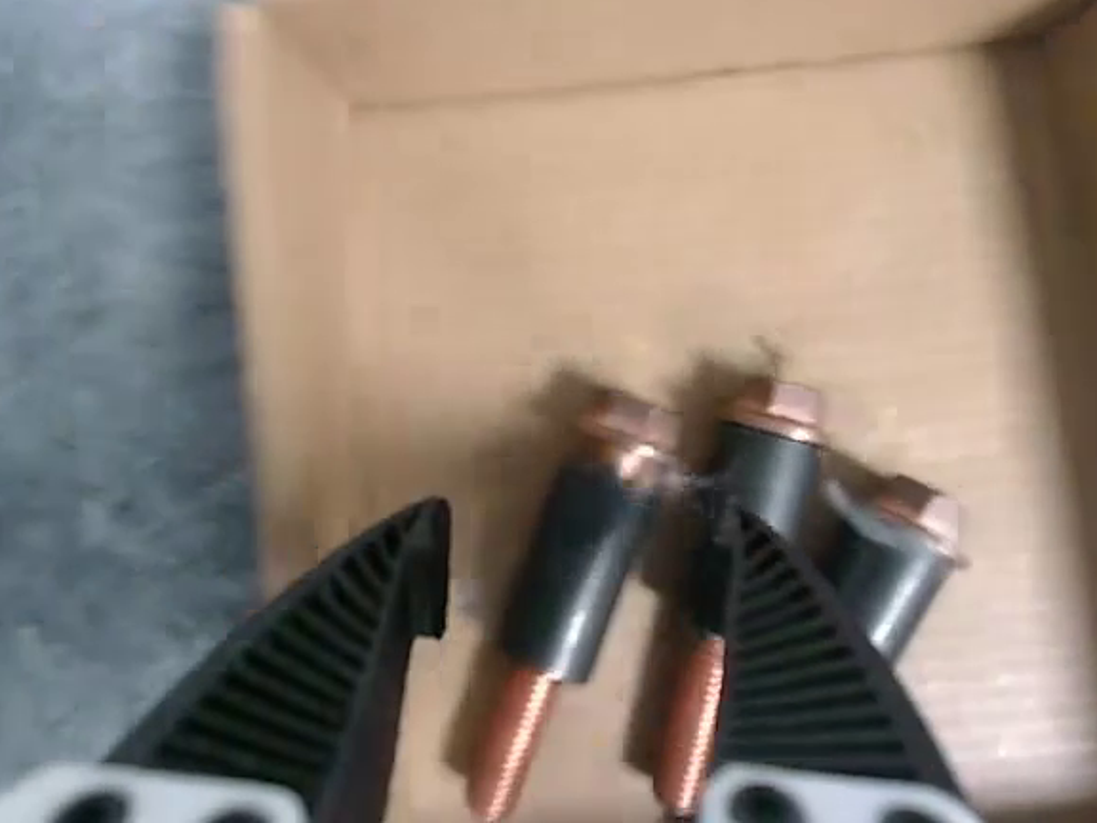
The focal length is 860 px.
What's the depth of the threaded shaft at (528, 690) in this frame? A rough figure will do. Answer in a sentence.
The threaded shaft at (528, 690) lies at roughly 6 in from the camera.
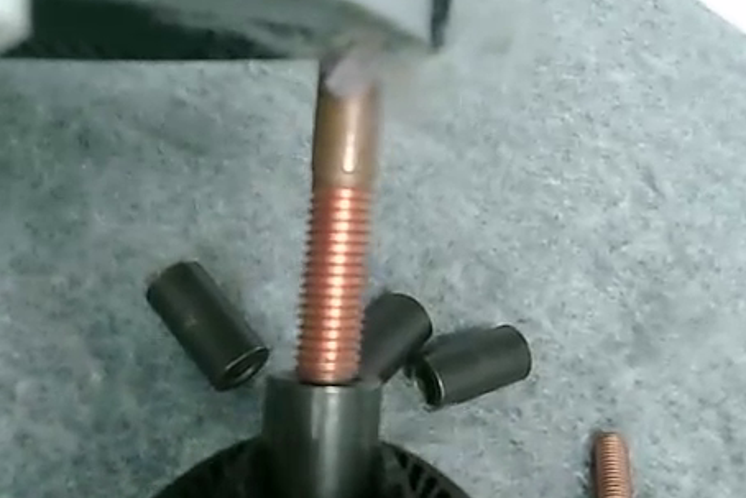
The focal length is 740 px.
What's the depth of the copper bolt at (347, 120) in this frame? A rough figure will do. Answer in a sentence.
The copper bolt at (347, 120) lies at roughly 5 in from the camera.
